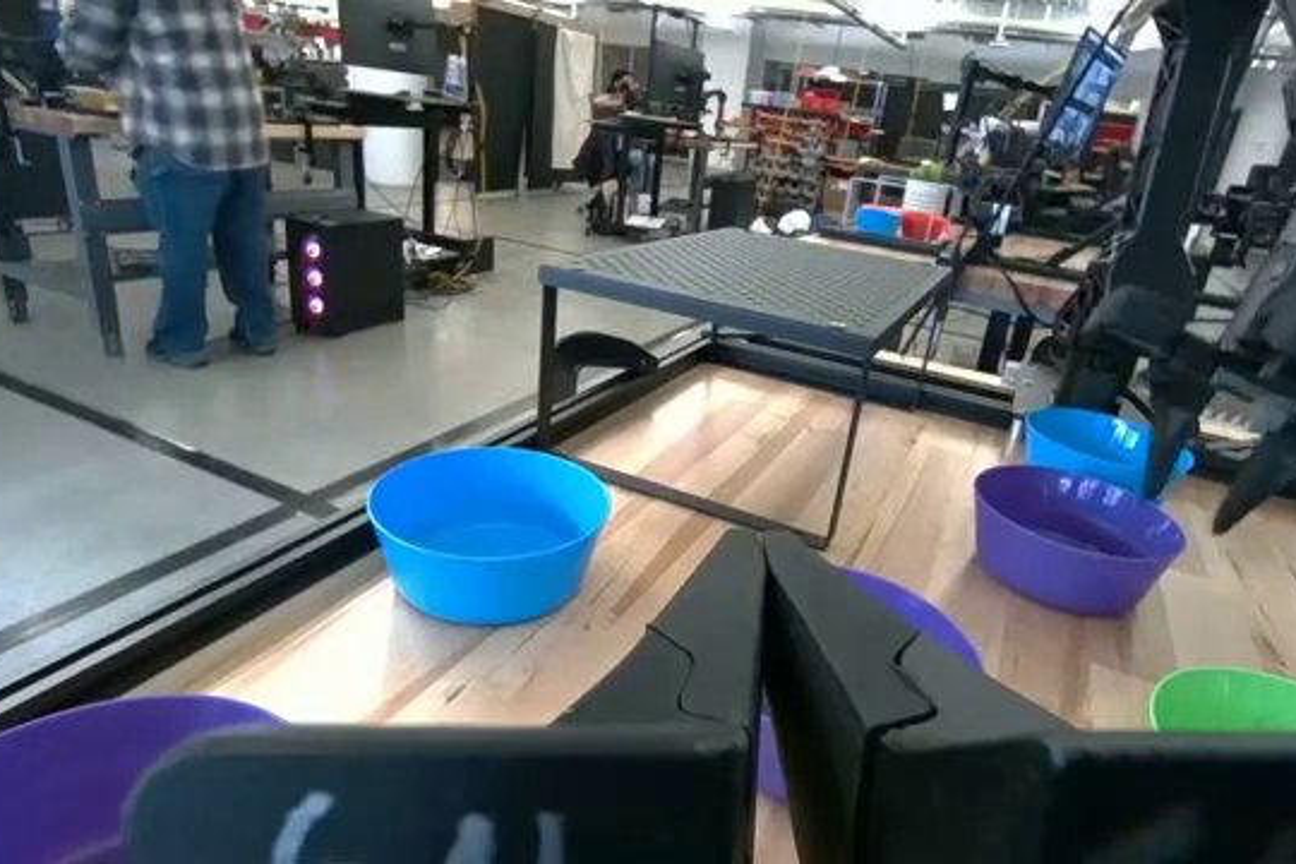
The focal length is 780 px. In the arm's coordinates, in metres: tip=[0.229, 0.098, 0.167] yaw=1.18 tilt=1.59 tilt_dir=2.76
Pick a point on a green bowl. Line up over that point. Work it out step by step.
Green bowl: at (1208, 697)
Where the gripper would land: below the image
Gap right in the image ≈ 0.213 m
Gap up in the image ≈ 0.170 m
Image right, in the arm's axes = (cos(yaw), sin(yaw)) = (cos(1.18), sin(1.18)) = (0.381, 0.925)
Image up, in the arm's axes = (-sin(yaw), cos(yaw)) = (-0.925, 0.381)
Move = gap right × image right + gap up × image up = 0.213 × (0.381, 0.925) + 0.170 × (-0.925, 0.381) = (-0.076, 0.262) m
Target = tip + move = (0.229, 0.098) + (-0.076, 0.262) = (0.153, 0.360) m
Length of the move = √((-0.076)² + 0.262²) = 0.273 m
Lined up to begin with (within 0.02 m)? 0.273 ≥ 0.02, so no
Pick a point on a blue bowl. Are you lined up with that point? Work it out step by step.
Blue bowl: at (488, 514)
Where the gripper would land: below the image
Gap right in the image ≈ -0.115 m
Gap up in the image ≈ 0.297 m
Image right, in the arm's axes = (cos(yaw), sin(yaw)) = (cos(1.18), sin(1.18)) = (0.381, 0.925)
Image up, in the arm's axes = (-sin(yaw), cos(yaw)) = (-0.925, 0.381)
Move = gap right × image right + gap up × image up = -0.115 × (0.381, 0.925) + 0.297 × (-0.925, 0.381) = (-0.319, 0.007) m
Target = tip + move = (0.229, 0.098) + (-0.319, 0.007) = (-0.090, 0.105) m
Length of the move = √((-0.319)² + 0.007²) = 0.319 m
Lined up (within 0.02 m)? 0.319 ≥ 0.02, so no
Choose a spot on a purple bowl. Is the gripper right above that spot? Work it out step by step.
Purple bowl: at (1064, 565)
Where the gripper would land: below the image
Gap right in the image ≈ 0.197 m
Gap up in the image ≈ 0.274 m
Image right, in the arm's axes = (cos(yaw), sin(yaw)) = (cos(1.18), sin(1.18)) = (0.381, 0.925)
Image up, in the arm's axes = (-sin(yaw), cos(yaw)) = (-0.925, 0.381)
Move = gap right × image right + gap up × image up = 0.197 × (0.381, 0.925) + 0.274 × (-0.925, 0.381) = (-0.178, 0.287) m
Target = tip + move = (0.229, 0.098) + (-0.178, 0.287) = (0.051, 0.385) m
Length of the move = √((-0.178)² + 0.287²) = 0.338 m
Lined up (within 0.02 m)? 0.338 ≥ 0.02, so no
